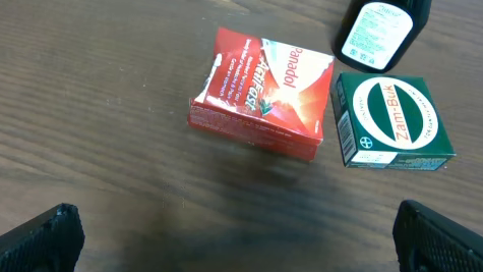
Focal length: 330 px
The red Panadol box @ [260, 102] — how wide is it in reality, in cm?
7.5 centimetres.
Checking: how far is the green Zam-Buk box @ [391, 127] from the red Panadol box @ [260, 102], in cm?
8.6 centimetres.
